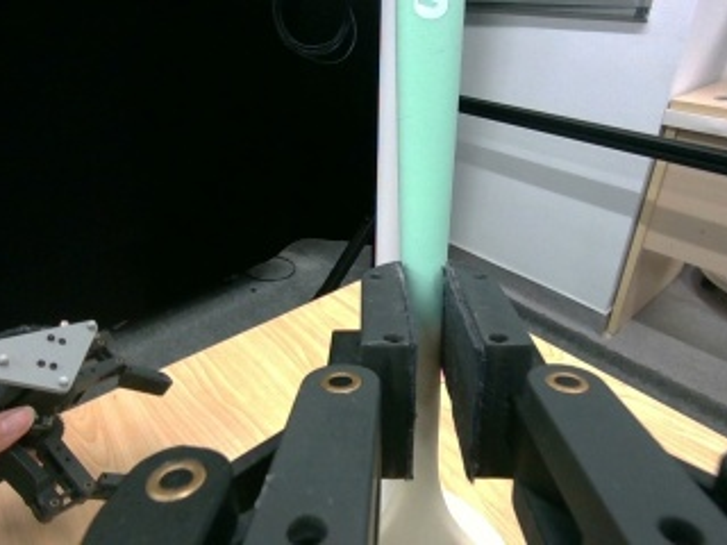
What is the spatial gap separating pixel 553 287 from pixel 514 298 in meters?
0.138

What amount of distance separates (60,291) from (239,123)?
0.691 m

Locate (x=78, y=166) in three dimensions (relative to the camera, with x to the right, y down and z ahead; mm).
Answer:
(-714, -265, 1259)

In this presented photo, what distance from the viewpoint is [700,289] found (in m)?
1.758

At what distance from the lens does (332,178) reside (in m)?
1.840

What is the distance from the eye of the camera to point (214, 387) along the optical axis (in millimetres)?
555

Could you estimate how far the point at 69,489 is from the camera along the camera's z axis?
1.118ft

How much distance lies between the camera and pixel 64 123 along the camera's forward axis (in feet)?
3.936

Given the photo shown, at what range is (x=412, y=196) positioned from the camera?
0.092 metres

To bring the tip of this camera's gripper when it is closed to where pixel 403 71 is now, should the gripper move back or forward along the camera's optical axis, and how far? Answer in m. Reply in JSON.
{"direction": "back", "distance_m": 0.029}

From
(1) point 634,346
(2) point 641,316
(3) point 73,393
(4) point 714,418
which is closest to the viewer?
(3) point 73,393

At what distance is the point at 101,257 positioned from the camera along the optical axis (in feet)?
4.595

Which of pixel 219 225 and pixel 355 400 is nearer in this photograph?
pixel 355 400

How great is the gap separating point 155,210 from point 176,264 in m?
0.197

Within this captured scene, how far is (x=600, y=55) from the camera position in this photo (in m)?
1.271

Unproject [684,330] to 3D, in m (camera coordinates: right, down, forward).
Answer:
(1.042, 0.188, 1.552)

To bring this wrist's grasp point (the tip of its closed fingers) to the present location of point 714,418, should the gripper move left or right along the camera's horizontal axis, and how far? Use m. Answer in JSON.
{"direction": "right", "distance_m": 0.901}

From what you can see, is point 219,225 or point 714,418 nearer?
point 714,418

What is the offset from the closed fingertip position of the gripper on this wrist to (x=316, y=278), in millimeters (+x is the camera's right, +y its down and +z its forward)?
(-184, 15, 1750)

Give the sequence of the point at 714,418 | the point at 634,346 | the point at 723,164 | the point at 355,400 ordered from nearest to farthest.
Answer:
the point at 355,400, the point at 723,164, the point at 714,418, the point at 634,346

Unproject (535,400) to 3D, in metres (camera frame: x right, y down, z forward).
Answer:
(0.023, 0.017, 0.066)

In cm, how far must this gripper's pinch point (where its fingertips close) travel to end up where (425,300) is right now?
1.1

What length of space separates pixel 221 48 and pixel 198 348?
869 mm

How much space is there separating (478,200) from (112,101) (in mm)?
1189

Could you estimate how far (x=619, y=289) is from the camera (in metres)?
1.484

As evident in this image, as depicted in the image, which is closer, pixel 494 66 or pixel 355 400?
pixel 355 400

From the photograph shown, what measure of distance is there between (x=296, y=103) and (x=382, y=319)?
163.7cm
